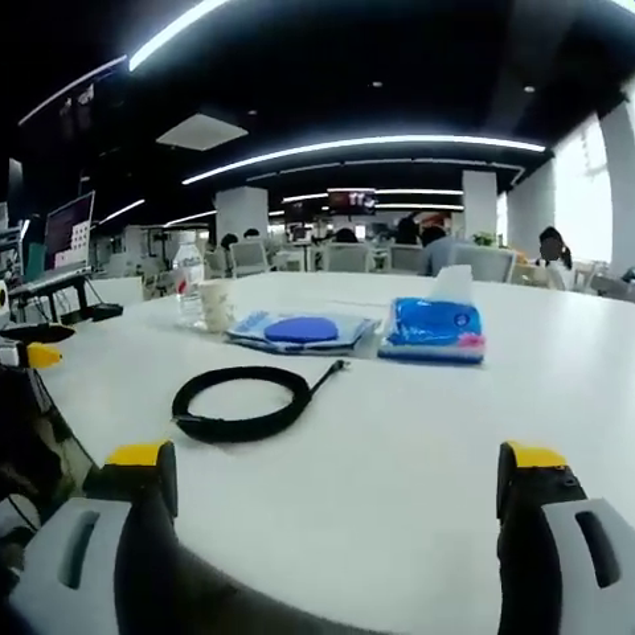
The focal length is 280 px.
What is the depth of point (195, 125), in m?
2.617
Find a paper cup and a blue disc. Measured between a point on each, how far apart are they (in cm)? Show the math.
Paper cup: pixel (218, 314), depth ≈ 44.0 cm
Blue disc: pixel (295, 330), depth ≈ 40.9 cm
Difference in the image plane ≈ 13.6 cm
Depth difference = 44.0 - 40.9 = 3.1 cm
Straight-line distance = sqrt(difference in the image plane^2 + depth difference^2) = sqrt(13.6^2 + 3.1^2) = 13.9 cm
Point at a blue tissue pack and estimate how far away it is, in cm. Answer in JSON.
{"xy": [427, 330], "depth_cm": 33.1}
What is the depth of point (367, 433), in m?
0.204
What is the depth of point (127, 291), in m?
1.870
